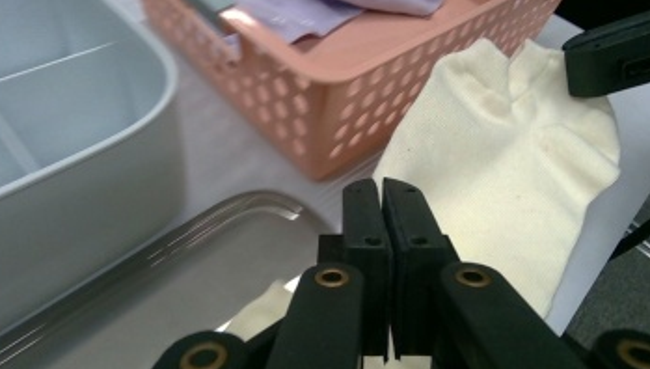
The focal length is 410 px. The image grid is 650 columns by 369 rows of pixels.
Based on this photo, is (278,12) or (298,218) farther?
(278,12)

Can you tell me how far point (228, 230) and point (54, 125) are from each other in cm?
9.8

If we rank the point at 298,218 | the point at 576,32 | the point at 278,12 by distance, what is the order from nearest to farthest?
the point at 298,218, the point at 278,12, the point at 576,32

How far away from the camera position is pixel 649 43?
15.8 cm

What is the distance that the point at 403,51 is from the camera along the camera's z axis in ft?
0.609

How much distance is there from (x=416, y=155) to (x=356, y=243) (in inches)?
2.68

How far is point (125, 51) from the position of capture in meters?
0.196

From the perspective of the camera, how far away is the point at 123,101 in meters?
0.221

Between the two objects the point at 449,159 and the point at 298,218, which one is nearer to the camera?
the point at 449,159

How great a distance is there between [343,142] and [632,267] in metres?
1.123

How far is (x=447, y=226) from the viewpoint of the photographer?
0.135 m

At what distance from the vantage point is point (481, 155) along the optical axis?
0.499ft

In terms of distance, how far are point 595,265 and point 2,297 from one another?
0.282 meters

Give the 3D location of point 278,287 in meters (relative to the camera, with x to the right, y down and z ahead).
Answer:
(-0.021, 0.047, 0.184)

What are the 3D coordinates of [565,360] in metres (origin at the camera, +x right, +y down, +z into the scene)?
(0.031, 0.023, 0.050)

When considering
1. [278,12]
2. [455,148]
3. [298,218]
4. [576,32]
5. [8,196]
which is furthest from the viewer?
[576,32]

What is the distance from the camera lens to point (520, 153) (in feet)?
0.521

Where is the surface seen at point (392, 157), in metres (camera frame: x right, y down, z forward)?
(0.022, -0.009, 0.133)

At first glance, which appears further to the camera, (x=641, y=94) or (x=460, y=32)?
(x=641, y=94)

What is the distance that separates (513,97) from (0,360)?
0.763 feet

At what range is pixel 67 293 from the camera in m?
0.176

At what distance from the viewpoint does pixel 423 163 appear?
138 mm

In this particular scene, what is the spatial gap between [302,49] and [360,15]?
0.072m
